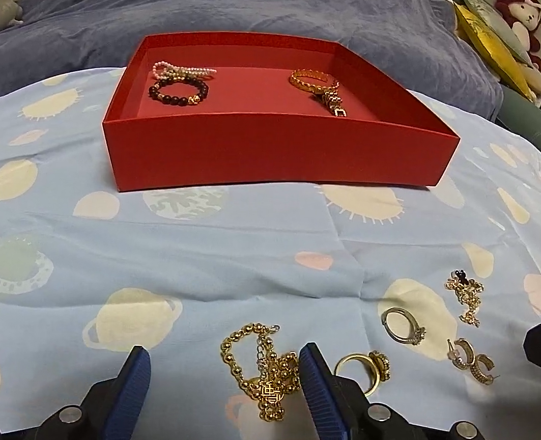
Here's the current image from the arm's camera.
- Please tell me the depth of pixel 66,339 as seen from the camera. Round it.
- 4 inches.
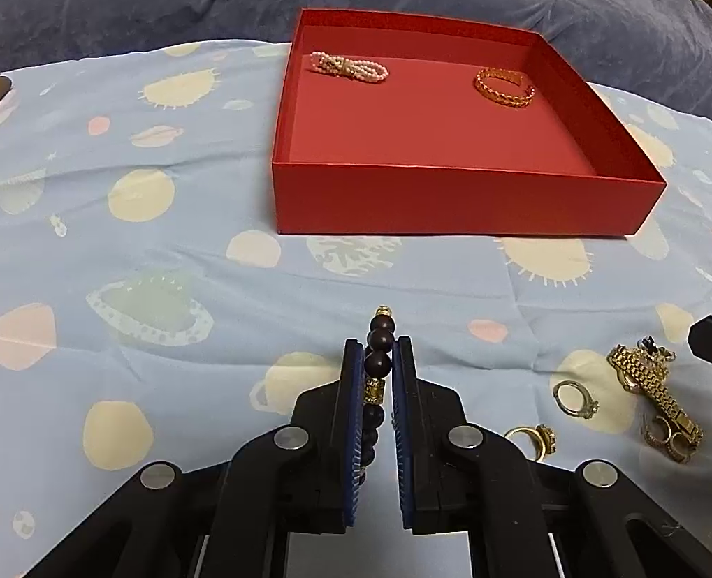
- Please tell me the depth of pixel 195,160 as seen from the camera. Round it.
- 10 inches.
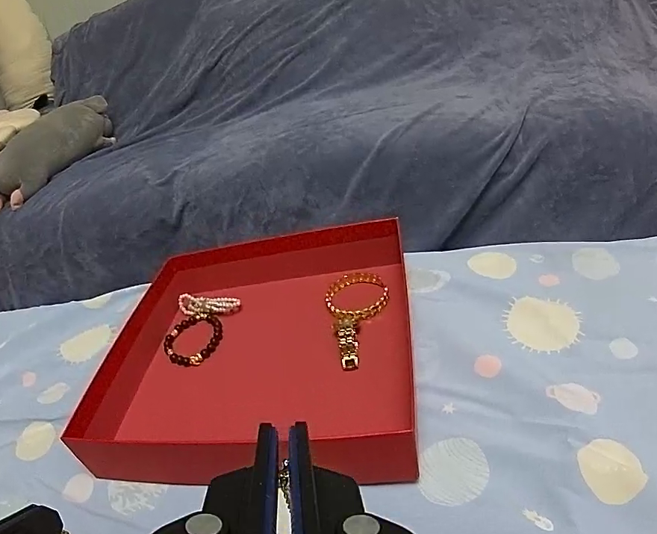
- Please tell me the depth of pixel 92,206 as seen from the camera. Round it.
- 38 inches.
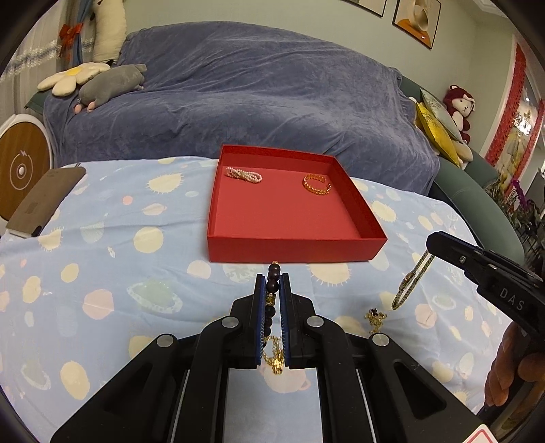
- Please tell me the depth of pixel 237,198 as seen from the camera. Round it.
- 14 inches.
